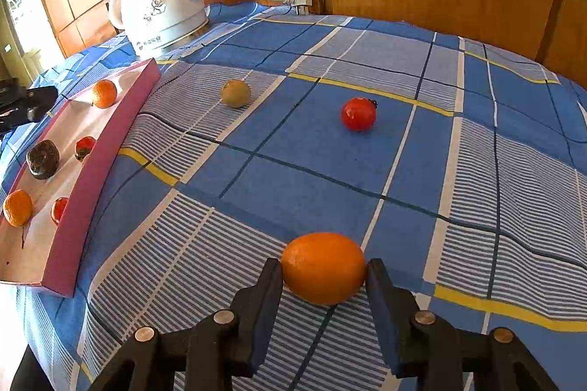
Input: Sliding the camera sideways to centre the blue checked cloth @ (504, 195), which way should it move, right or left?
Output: right
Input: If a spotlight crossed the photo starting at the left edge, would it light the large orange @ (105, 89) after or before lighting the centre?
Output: before
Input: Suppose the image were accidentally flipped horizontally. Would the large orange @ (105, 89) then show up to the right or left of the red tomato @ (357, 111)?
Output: right
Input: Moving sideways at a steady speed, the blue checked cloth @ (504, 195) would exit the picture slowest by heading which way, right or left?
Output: left
